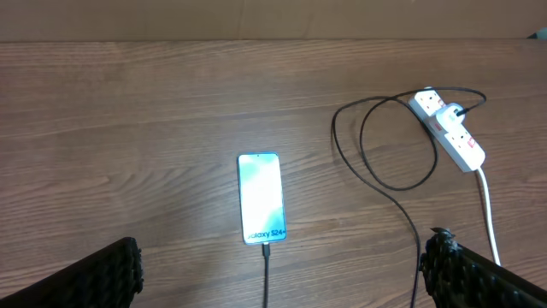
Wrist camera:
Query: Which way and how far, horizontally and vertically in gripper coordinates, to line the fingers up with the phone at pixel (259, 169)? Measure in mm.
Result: left: 27 and down: 176
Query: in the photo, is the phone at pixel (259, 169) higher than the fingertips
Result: yes
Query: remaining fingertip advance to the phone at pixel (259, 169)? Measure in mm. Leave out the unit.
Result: 372
